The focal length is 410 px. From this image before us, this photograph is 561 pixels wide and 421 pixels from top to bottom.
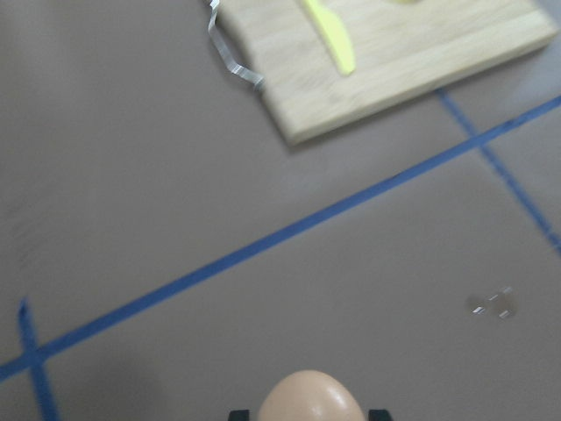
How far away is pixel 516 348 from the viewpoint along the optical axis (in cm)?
31.0

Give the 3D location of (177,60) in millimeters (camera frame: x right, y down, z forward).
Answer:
(-99, -146, 390)

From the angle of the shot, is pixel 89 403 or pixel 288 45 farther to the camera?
pixel 288 45

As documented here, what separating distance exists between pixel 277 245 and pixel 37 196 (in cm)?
19.3

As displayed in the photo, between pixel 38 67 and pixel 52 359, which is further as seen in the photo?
pixel 38 67

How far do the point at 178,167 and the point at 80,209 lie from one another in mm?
83

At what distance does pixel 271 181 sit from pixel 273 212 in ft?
0.096

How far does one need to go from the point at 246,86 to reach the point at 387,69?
0.135 meters

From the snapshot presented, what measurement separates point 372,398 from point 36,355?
0.763 ft

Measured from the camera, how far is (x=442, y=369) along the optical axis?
0.978ft

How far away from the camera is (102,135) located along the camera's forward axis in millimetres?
348

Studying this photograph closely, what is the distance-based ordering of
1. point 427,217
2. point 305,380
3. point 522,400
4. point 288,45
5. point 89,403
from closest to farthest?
point 305,380 < point 89,403 < point 522,400 < point 427,217 < point 288,45

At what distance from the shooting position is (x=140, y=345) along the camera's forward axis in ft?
0.936

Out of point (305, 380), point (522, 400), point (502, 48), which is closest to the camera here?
point (305, 380)

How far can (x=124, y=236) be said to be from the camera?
31.5cm

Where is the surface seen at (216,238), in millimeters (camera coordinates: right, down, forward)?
(-51, 20, 322)

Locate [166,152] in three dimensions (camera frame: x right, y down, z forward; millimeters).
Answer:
(-97, -52, 349)

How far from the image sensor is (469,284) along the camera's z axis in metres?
0.327

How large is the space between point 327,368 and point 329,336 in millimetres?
23

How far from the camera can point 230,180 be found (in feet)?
1.130

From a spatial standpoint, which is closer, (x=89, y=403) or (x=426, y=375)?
(x=89, y=403)

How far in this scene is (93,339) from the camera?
283mm

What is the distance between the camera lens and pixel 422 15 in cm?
42.6
